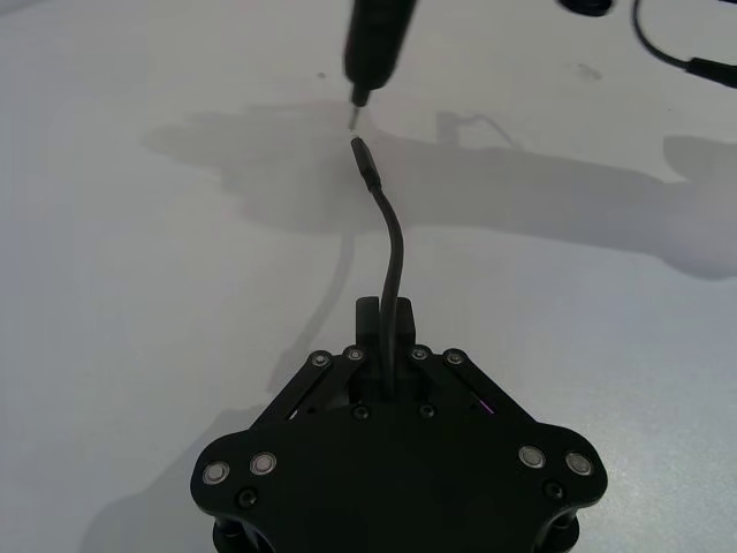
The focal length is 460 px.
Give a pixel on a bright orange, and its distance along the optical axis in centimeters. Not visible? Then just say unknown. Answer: unknown
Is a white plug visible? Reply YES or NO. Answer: NO
